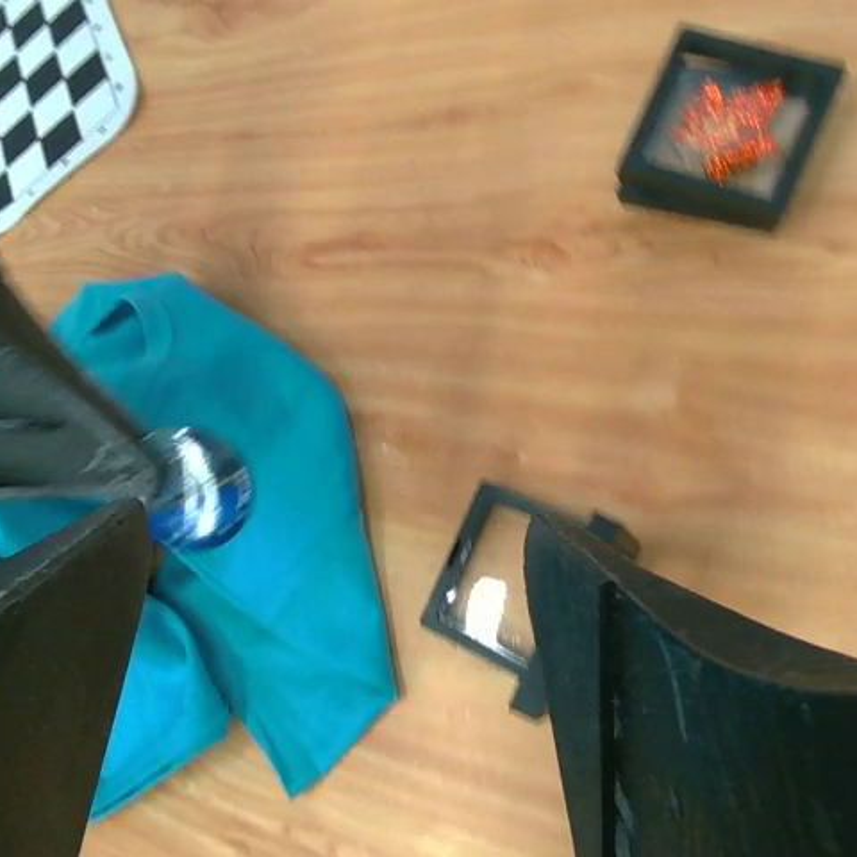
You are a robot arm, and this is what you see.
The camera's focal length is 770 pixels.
The black box located at 725,133 is approximately 6.8 centimeters in width.
The camera is separated from the black box located at 725,133 by 32.4 centimeters.
